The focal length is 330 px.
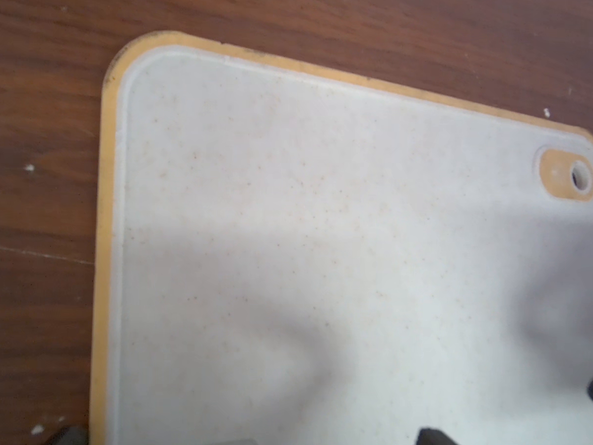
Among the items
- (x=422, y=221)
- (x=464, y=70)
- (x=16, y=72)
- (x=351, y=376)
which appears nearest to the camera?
(x=16, y=72)

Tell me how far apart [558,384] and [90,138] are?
0.22 metres

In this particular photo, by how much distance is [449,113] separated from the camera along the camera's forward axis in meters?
0.17

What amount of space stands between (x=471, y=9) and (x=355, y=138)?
104mm

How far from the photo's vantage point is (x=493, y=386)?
0.15m

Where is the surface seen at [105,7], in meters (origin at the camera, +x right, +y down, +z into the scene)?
(-0.064, -0.067, 0.106)

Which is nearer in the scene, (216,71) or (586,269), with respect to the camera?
(216,71)

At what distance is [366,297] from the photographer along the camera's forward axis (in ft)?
0.43

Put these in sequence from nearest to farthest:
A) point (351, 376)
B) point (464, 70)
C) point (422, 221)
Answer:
point (351, 376)
point (422, 221)
point (464, 70)

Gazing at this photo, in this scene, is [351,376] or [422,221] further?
[422,221]

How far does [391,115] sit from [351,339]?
0.290 ft

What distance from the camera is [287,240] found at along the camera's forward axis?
0.12m

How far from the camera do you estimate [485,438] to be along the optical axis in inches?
5.85

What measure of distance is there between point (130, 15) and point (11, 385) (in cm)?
11.4

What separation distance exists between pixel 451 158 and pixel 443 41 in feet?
0.18

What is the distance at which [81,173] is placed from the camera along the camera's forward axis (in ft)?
0.31

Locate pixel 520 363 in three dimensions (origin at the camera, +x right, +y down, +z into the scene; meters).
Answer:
(0.100, 0.060, 0.163)

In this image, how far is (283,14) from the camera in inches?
5.39

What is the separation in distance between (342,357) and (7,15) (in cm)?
15.2

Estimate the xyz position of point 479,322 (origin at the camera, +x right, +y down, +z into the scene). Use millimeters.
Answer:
(78, 41, 156)

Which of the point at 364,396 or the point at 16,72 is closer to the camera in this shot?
the point at 16,72

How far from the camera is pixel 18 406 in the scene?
0.260ft

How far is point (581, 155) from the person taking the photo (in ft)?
0.68
